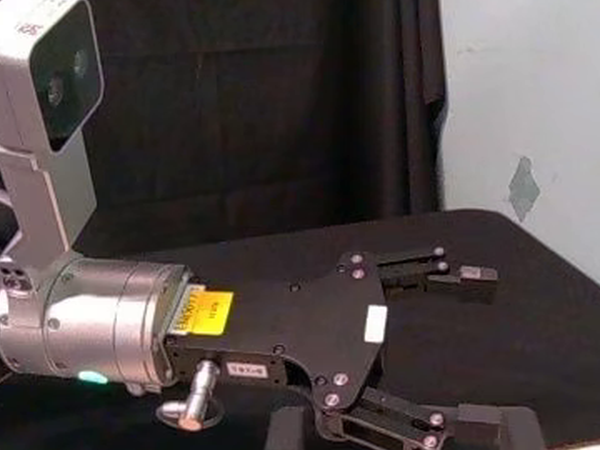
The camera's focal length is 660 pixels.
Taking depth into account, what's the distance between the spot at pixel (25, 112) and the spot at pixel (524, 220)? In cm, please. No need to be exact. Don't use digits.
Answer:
fifty-seven centimetres
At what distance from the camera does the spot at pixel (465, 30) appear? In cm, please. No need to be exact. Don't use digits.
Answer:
seventy-five centimetres
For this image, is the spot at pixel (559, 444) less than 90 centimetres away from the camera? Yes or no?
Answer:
yes
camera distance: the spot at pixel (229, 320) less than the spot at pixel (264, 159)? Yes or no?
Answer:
yes
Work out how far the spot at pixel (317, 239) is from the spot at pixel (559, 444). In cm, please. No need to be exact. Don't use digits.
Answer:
thirty-four centimetres
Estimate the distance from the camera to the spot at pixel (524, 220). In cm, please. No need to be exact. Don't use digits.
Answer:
sixty-eight centimetres
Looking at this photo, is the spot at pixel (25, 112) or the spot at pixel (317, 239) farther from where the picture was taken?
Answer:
the spot at pixel (317, 239)
